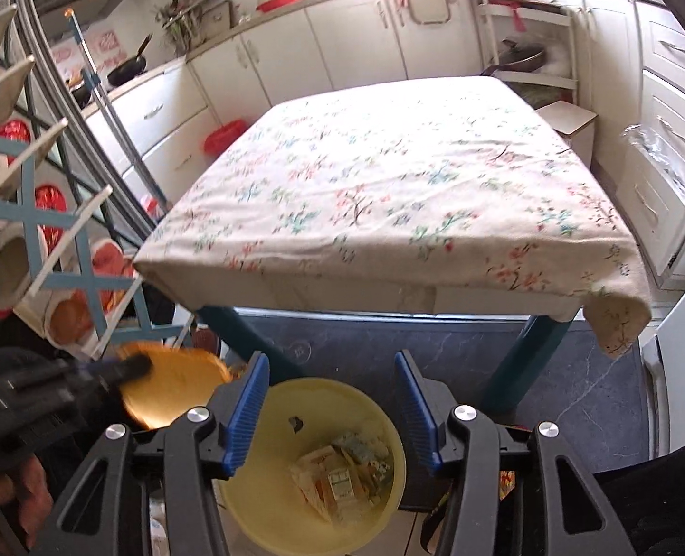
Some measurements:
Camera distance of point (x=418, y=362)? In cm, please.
around 56.5 cm

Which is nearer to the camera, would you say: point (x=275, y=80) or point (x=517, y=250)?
point (x=517, y=250)

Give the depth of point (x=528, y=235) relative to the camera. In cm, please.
around 15.9 cm

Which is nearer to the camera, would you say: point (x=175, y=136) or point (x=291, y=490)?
point (x=291, y=490)

